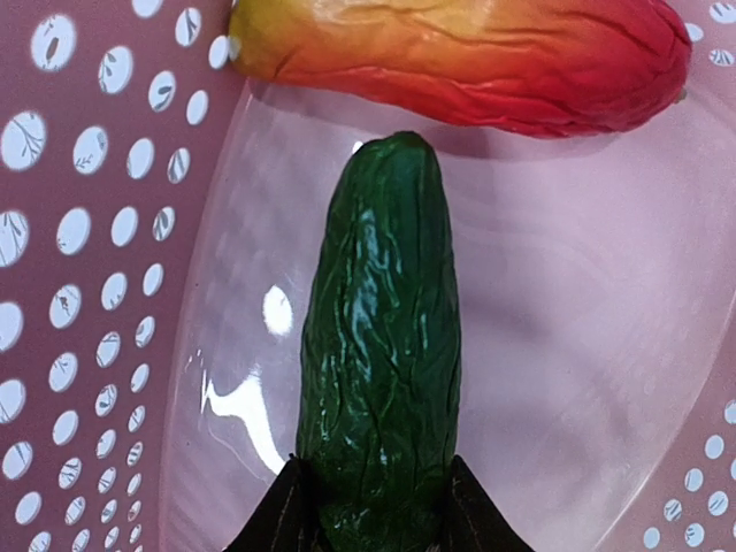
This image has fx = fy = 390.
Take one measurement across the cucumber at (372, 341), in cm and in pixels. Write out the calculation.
True span: about 3.3 cm
Endpoints: (301, 338), (460, 346)
Apparent span = sqrt((460 - 301)^2 + (346 - 338)^2) = 159 px
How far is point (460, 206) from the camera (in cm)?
10.5
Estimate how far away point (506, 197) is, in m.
0.104
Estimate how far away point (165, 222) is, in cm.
8.7
